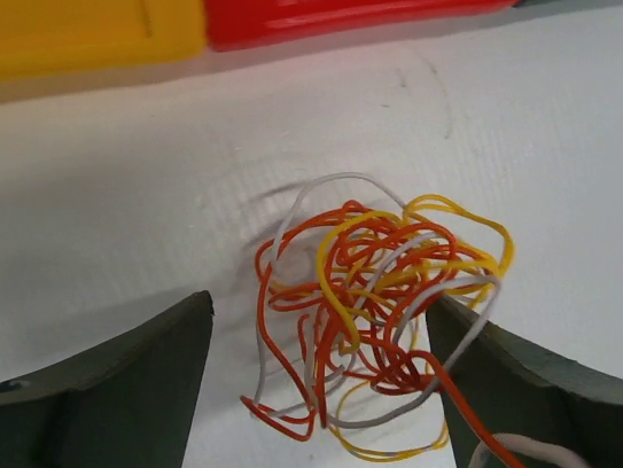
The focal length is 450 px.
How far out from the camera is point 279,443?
17.3 cm

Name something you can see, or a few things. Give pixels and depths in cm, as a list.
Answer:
- white tabletop [92, 196]: 15.4 cm

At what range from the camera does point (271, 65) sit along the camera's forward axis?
0.173m

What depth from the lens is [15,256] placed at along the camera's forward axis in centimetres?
14.7

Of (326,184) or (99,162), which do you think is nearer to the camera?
(99,162)

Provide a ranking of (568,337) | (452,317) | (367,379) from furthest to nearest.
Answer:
(568,337)
(367,379)
(452,317)

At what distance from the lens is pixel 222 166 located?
0.167 m

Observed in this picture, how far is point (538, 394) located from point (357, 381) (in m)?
0.118

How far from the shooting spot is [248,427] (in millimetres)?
169

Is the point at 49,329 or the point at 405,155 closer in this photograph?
the point at 49,329

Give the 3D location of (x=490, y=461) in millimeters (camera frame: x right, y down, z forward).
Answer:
(38, 48, 92)

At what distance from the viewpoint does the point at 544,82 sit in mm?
213

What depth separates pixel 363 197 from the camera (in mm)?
184

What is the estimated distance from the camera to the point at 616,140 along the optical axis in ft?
0.746

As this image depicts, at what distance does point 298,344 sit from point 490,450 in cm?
9.4

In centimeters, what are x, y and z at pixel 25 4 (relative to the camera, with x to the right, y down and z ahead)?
(-7.0, -5.6, 11.3)

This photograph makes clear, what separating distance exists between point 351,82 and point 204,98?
59mm

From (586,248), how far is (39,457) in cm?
23.9
